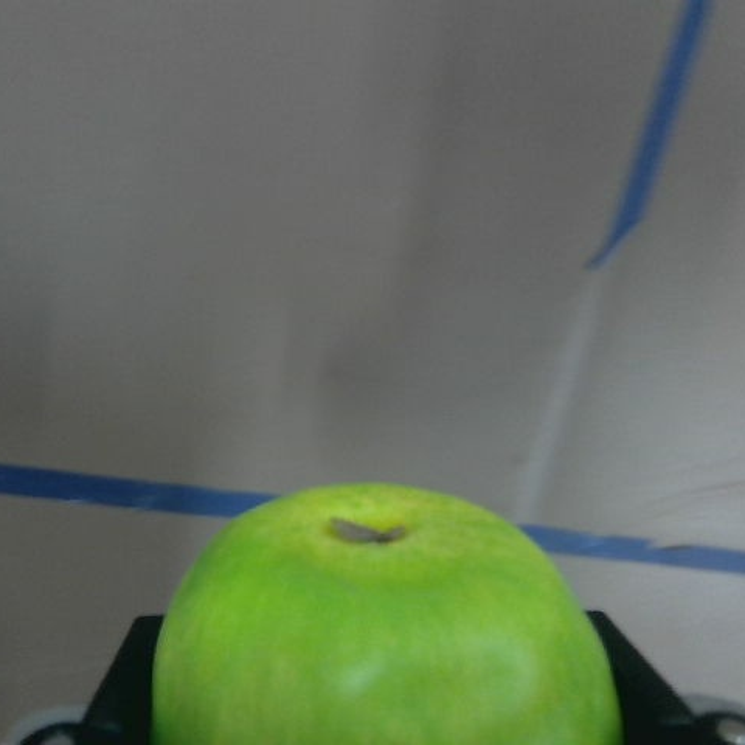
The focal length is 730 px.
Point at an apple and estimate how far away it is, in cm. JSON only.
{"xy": [353, 613], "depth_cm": 12.8}
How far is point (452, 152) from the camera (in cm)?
23.7
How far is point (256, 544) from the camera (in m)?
0.149
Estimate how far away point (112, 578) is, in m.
0.263
